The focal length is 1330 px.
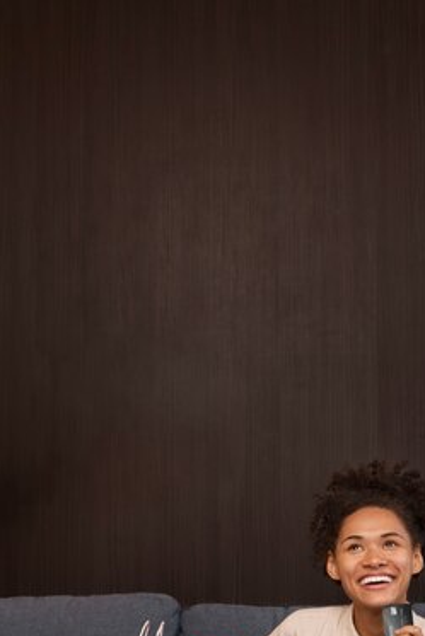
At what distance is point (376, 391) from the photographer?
3536 millimetres

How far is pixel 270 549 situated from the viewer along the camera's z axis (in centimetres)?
348

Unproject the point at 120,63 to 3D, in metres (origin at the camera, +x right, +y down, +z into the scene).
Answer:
(-0.25, -0.70, 3.73)

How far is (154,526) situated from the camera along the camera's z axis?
11.5 feet

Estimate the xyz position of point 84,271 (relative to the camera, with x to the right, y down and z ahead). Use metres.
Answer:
(-0.35, -0.12, 3.63)

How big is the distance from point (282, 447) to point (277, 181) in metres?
0.73

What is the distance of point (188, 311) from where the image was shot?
359cm

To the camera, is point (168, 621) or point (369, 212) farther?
point (369, 212)

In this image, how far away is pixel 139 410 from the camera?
356 cm

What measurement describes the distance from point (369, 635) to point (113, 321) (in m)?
1.33

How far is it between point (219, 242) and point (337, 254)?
12.6 inches

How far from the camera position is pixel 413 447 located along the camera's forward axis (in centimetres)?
350

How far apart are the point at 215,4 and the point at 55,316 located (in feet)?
3.22

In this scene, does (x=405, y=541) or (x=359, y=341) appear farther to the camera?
(x=359, y=341)

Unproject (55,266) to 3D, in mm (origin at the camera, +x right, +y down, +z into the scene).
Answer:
(-426, -138, 3635)

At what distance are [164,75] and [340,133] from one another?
51cm

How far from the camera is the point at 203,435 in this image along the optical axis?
354 cm

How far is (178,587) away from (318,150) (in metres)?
1.24

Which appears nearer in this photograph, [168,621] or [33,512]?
[168,621]

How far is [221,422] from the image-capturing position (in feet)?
11.6

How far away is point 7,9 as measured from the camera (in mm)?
3784
